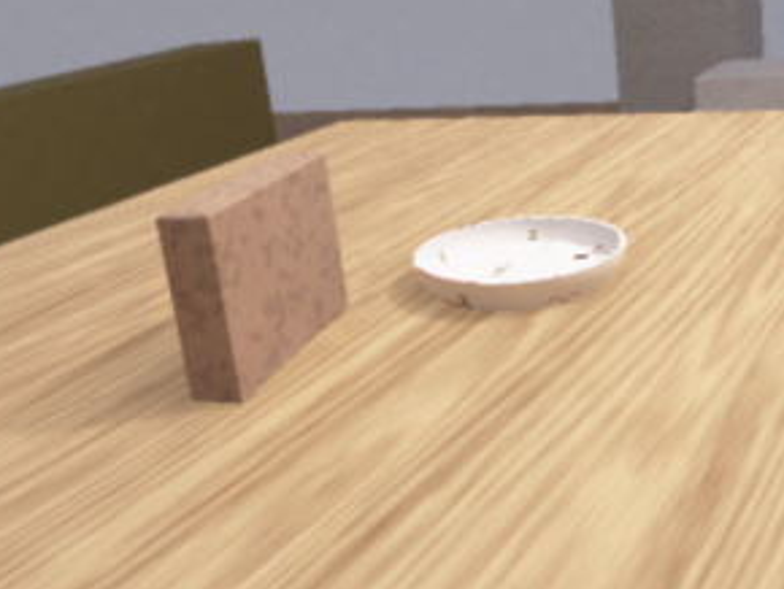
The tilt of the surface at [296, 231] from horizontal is 90 degrees.
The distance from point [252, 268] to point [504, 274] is 8.6 cm.
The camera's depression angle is 19 degrees.
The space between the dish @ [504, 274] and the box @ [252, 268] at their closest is 2.1 cm.
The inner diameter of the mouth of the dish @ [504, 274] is 6.0 cm.
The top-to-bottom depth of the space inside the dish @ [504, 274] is 0.7 cm.
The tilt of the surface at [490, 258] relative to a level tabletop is 2 degrees.
